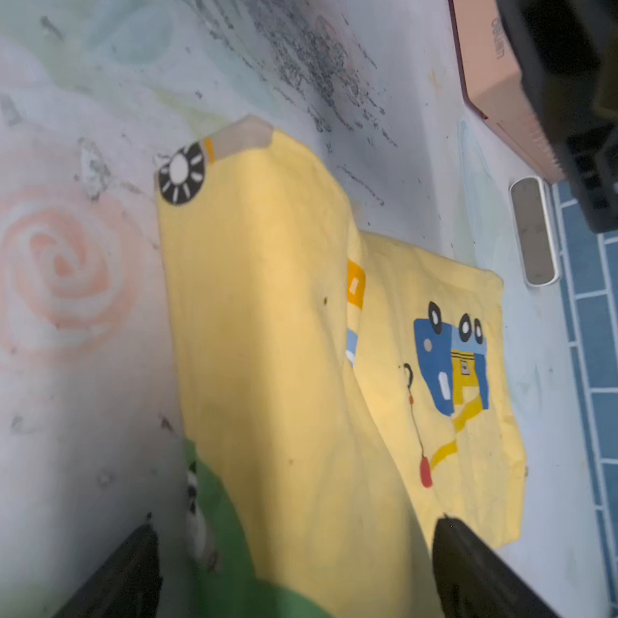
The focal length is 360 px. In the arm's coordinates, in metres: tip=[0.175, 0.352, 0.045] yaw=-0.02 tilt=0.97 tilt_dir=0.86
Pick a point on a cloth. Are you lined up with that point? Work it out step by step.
Cloth: pixel (329, 348)
Where the gripper would land if it went straight down: (290, 534)
Gap right in the image ≈ -0.005 m, after correcting for the viewing angle (in raw pixels, the point is right of the landing spot)
Gap up in the image ≈ 0.043 m
Image right, in the arm's axes = (cos(yaw), sin(yaw)) = (cos(-0.02), sin(-0.02)) = (1.000, -0.020)
Image up, in the arm's axes = (-sin(yaw), cos(yaw)) = (0.020, 1.000)
Move = gap right * image right + gap up * image up = -0.005 * (1.000, -0.020) + 0.043 * (0.020, 1.000) = (-0.004, 0.043) m
Goal = tip + move = (0.175, 0.352) + (-0.004, 0.043) = (0.171, 0.395) m
Length of the move = sqrt((-0.004)^2 + 0.043^2) = 0.043 m
Lined up (within 0.02 m)? 0.043 >= 0.02, so no
